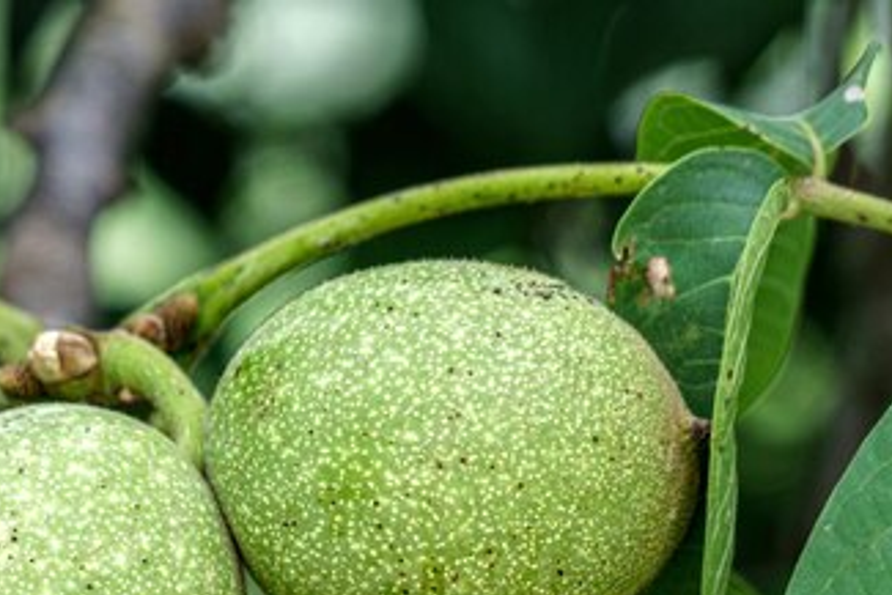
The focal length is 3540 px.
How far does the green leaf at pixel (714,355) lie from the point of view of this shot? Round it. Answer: 35cm
